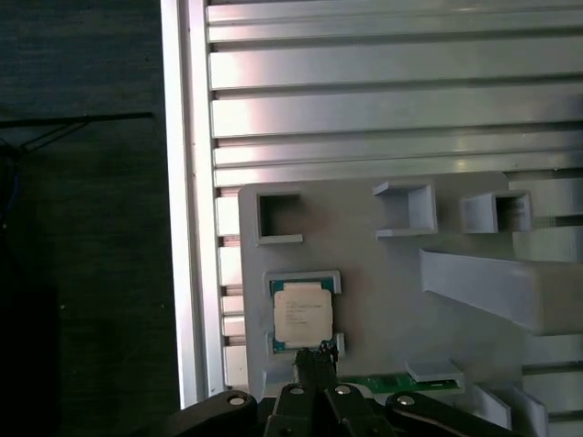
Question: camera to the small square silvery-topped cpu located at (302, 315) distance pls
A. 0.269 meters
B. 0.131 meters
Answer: A.

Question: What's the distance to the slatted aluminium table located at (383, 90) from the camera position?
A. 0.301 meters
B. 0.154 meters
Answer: A.

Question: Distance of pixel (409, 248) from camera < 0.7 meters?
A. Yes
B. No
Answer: A.

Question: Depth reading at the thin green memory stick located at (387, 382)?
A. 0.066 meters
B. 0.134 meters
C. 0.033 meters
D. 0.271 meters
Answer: D.

